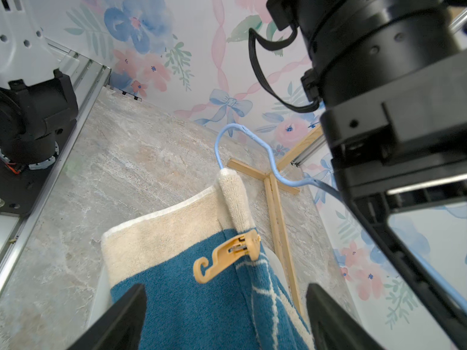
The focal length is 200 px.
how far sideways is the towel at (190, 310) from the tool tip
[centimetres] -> 3 centimeters left.
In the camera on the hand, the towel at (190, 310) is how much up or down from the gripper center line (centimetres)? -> 9 centimeters down.
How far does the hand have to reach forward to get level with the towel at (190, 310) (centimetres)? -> Roughly 5 centimeters.
